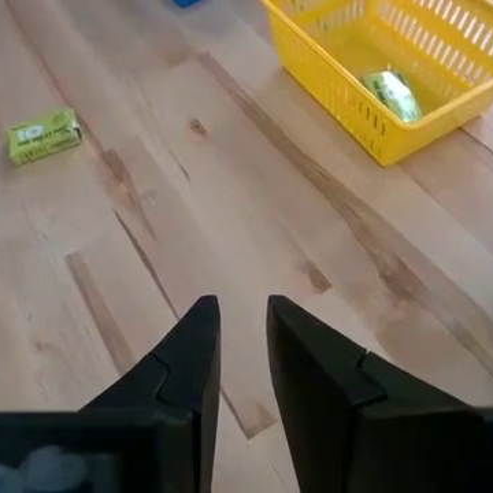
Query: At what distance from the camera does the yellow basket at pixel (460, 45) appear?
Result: It's 302 mm away.
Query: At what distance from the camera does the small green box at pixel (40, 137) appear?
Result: It's 327 mm away.
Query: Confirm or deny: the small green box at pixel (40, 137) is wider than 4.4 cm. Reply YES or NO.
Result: NO
